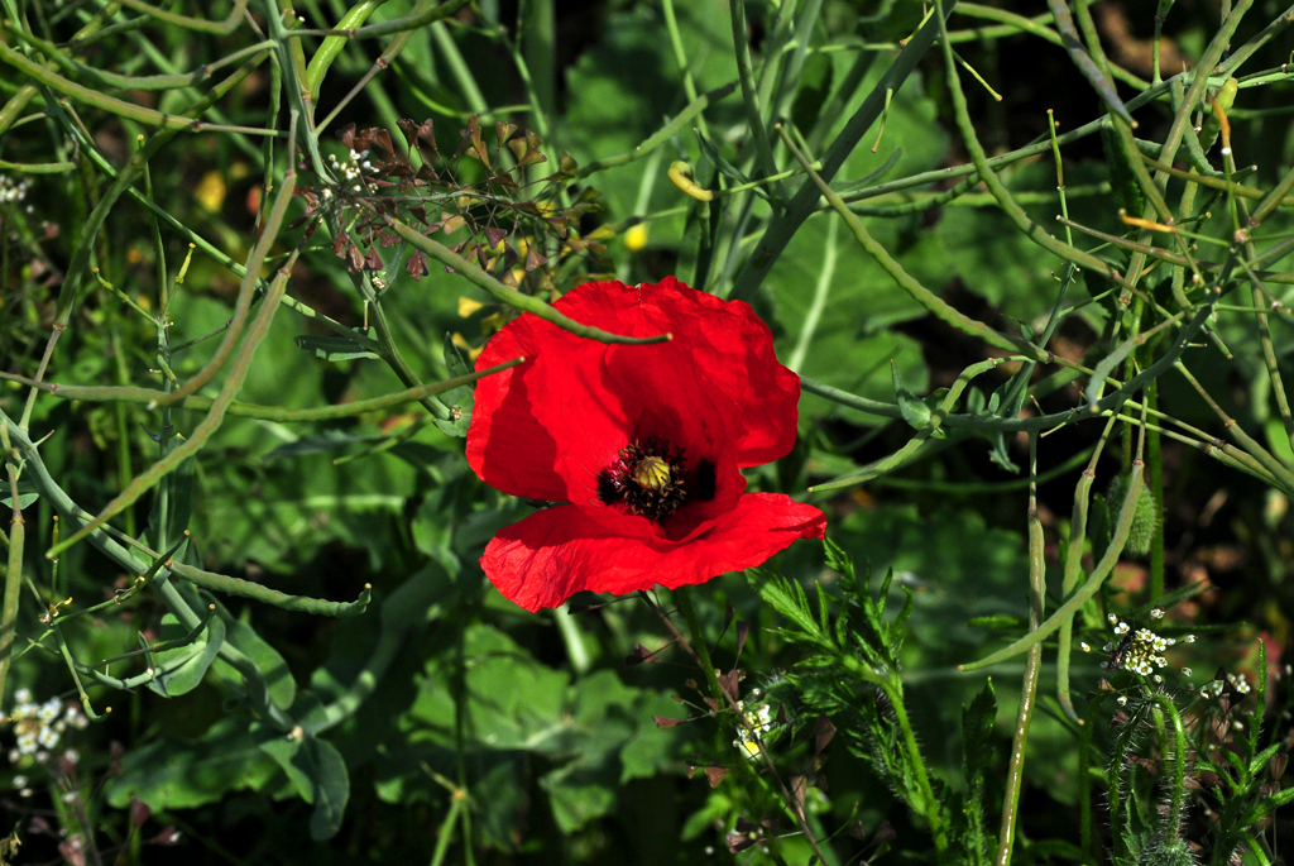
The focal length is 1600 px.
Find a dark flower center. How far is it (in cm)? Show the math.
Pixel: (653, 479)
Edge pixels: (598, 479), (713, 481)
Span in the image = √((713 − 598)² + (481 − 479)²) = 115 px
Physical span ≈ 2.3 cm
Depth = focal length × physical span ÷ span in the image = 1600 × 2.3 ÷ 115 = 32.0 cm
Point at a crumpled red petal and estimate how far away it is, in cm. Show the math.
Pixel: (637, 563)
Edge pixels: (484, 569), (825, 525)
Span in the image = √((825 − 484)² + (569 − 525)²) = 344 px
Physical span ≈ 5.9 cm
Depth = focal length × physical span ÷ span in the image = 1600 × 5.9 ÷ 344 = 27.4 cm
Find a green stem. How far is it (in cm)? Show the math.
Pixel: (1177, 765)
Edge pixels: (1168, 695), (1177, 835)
Span in the image = √((1177 − 1168)² + (835 − 695)²) = 140 px
Physical span ≈ 2.4 cm
Depth = focal length × physical span ÷ span in the image = 1600 × 2.4 ÷ 140 = 27.4 cm
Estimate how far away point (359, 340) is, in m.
0.286
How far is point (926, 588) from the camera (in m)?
0.417
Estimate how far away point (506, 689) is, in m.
0.410
